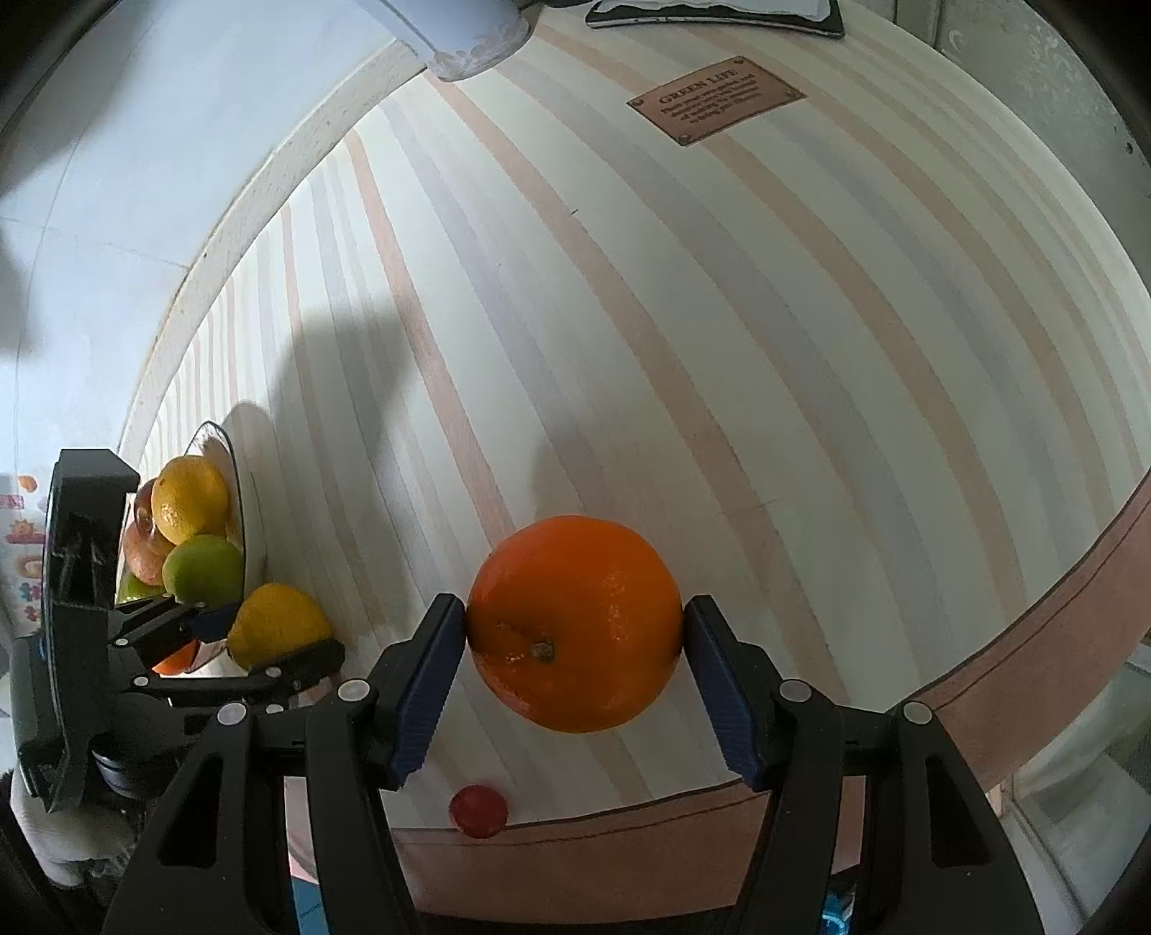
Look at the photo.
What does the round fruit located at 573,605 measure across?
1. 8.3 cm
2. 18.7 cm
3. 5.5 cm
4. 12.4 cm
-> 3
Out of the small red fruit located at 477,810 and the round fruit located at 573,605, which one is the farther away?
1. the small red fruit
2. the round fruit
-> 1
